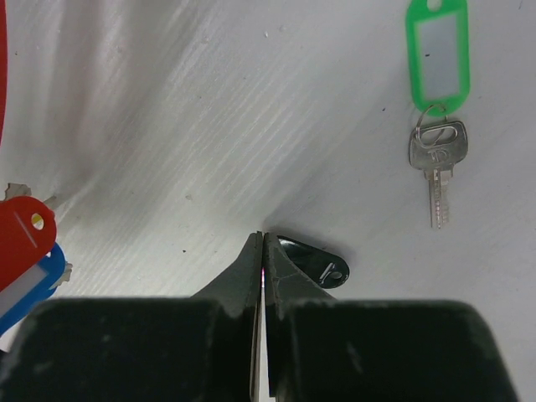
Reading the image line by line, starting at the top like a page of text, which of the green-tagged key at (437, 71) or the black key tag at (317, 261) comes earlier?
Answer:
The green-tagged key
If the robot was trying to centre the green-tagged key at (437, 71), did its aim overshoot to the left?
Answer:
Yes
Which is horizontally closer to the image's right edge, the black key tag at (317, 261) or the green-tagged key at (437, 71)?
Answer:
The green-tagged key
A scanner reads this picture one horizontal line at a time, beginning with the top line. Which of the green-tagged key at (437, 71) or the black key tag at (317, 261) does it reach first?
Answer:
The green-tagged key
